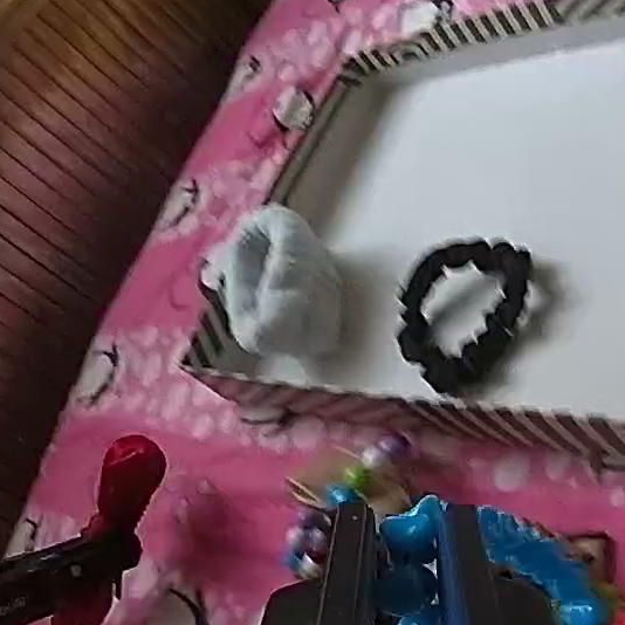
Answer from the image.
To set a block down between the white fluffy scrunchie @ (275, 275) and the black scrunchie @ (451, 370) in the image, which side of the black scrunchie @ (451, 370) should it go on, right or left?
left
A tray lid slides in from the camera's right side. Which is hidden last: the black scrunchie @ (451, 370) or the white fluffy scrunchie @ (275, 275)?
the white fluffy scrunchie
